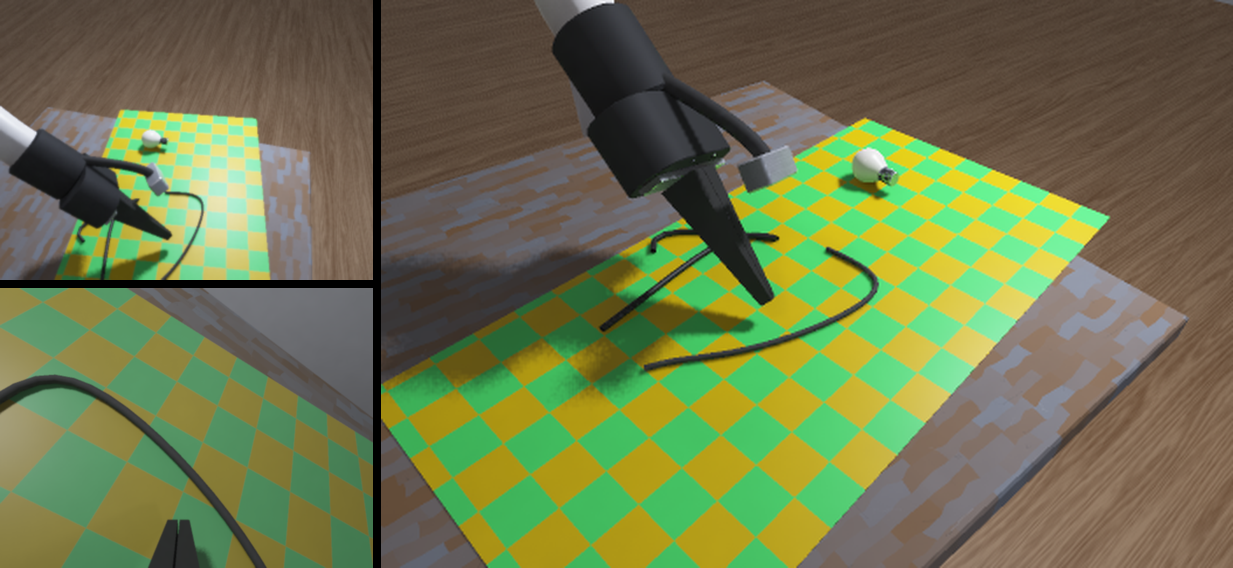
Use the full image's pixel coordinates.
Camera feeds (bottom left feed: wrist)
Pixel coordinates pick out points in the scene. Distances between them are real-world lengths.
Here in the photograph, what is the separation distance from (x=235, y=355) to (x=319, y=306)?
0.360 metres

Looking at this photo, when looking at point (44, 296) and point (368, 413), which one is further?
point (368, 413)

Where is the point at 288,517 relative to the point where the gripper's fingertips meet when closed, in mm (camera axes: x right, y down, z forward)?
(70, 15, 45)

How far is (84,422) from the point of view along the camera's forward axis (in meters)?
0.115

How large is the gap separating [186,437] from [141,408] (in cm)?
3.5

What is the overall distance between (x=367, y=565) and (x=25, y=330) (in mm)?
271

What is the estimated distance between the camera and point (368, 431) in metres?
0.220

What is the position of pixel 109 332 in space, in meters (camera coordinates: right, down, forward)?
(-0.057, -0.070, 0.151)

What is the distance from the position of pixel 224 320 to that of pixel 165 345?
0.298ft

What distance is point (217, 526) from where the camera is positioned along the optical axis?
115 millimetres

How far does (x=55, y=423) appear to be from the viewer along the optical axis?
109 mm

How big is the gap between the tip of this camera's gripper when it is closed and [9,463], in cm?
8.3

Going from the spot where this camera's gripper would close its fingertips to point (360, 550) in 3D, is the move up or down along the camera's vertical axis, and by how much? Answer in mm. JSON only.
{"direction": "down", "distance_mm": 41}

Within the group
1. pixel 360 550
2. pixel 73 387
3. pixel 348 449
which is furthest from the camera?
pixel 348 449

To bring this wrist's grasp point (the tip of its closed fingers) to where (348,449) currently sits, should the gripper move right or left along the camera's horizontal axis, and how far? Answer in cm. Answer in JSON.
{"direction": "right", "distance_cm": 15.5}

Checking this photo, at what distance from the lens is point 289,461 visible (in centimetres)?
15.7

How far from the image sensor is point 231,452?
141 mm

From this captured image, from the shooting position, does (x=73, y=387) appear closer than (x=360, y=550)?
Yes

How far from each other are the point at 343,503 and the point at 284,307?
17.40 inches

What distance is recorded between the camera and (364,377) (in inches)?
18.13

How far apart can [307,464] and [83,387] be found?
0.561 feet

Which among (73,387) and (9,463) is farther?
(73,387)

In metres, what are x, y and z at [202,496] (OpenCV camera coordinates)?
(0.009, 0.040, 0.119)

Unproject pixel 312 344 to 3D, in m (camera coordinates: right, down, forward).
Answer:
(0.289, -0.190, 0.466)

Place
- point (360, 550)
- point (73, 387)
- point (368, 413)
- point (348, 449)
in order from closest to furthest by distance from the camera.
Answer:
point (73, 387), point (360, 550), point (348, 449), point (368, 413)

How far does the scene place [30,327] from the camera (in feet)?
0.426

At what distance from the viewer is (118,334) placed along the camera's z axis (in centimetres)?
15.4
